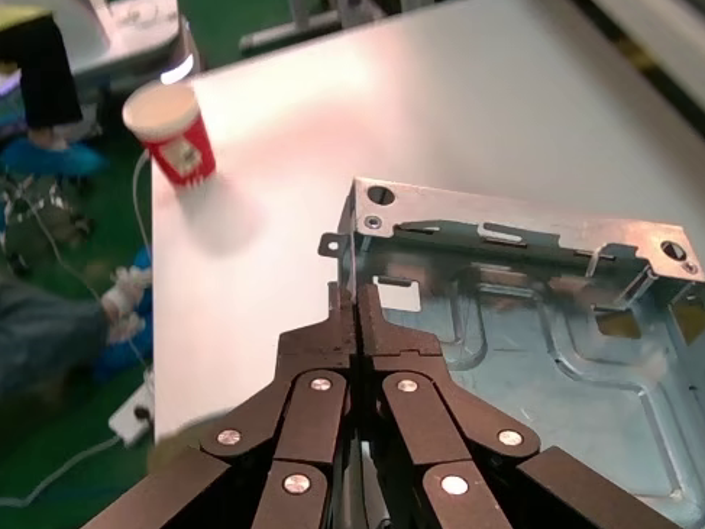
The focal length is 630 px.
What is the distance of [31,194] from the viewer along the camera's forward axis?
185.0 centimetres

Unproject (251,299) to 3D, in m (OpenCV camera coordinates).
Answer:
(-0.102, 0.035, 0.625)

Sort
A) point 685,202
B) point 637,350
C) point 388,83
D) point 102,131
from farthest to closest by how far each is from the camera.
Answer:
point 102,131 → point 388,83 → point 685,202 → point 637,350

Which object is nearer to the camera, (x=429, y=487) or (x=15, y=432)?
(x=429, y=487)

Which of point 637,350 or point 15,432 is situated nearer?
point 637,350

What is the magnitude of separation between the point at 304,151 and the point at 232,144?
10.2 centimetres

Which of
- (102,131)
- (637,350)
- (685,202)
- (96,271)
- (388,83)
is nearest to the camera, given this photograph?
(637,350)

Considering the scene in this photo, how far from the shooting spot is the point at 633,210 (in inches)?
23.63

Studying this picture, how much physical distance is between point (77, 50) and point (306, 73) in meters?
1.458

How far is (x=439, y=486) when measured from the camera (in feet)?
0.286

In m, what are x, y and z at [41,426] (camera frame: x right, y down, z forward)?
(-0.752, 0.390, 1.452)

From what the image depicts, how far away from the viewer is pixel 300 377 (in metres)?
0.116

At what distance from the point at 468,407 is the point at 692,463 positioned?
0.098 m

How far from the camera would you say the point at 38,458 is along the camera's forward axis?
139.6cm

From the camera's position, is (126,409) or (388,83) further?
(126,409)

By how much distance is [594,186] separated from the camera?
0.628 metres

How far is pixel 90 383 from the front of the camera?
150.1cm

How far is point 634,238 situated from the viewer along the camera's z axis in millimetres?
191

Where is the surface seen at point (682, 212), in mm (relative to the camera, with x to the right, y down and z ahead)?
(295, -46, 588)

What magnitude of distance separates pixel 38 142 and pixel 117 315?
64.7 cm

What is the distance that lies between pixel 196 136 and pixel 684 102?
1.669 ft

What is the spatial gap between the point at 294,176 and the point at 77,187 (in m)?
1.541

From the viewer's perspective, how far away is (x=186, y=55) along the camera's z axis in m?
2.081
